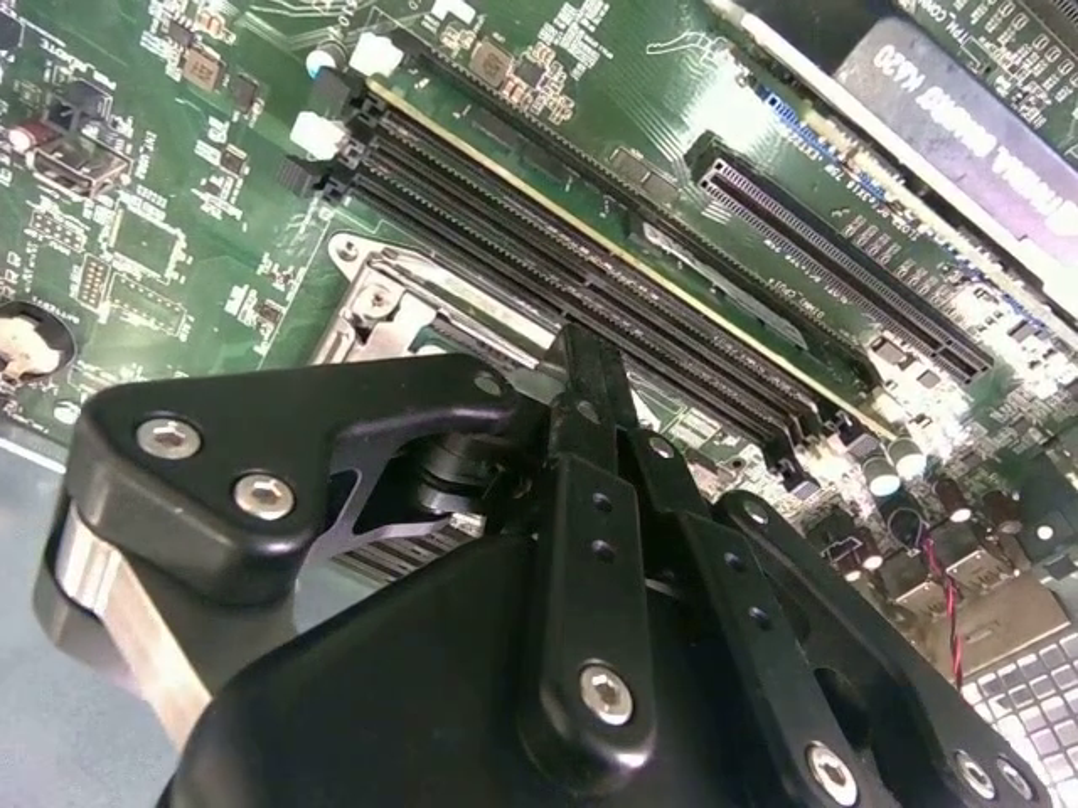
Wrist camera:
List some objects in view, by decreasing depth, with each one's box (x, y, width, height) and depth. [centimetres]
- red and black wire: [920, 527, 43, 163]; 18.6 cm
- green computer motherboard: [0, 0, 1078, 532]; 17.6 cm

